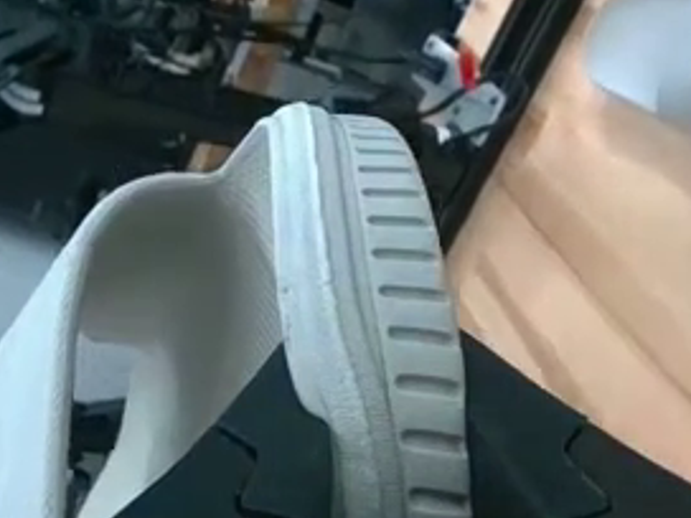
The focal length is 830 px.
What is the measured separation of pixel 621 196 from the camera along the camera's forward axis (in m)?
0.59

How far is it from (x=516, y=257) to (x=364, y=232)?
597 millimetres

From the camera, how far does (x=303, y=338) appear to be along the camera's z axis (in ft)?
0.29

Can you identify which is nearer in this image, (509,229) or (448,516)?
(448,516)

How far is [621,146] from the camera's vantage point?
599 mm

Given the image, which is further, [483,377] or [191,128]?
[191,128]

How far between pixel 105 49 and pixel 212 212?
1.628 feet

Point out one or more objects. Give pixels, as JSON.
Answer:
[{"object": "strap", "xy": [26, 382]}]

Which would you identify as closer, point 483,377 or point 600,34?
point 483,377

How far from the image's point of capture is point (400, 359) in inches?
3.39

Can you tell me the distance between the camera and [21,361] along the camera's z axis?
0.14 meters

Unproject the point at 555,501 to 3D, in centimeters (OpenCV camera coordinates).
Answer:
(1.6, 1.8, 6.4)

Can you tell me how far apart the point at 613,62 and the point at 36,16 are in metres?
0.41

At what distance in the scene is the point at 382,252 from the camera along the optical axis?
97 mm

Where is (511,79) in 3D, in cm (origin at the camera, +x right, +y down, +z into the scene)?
(14.4, -15.7, 71.9)

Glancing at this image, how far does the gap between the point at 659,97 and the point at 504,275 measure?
0.23 meters

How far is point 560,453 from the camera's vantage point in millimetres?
71

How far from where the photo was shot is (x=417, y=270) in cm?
9.5
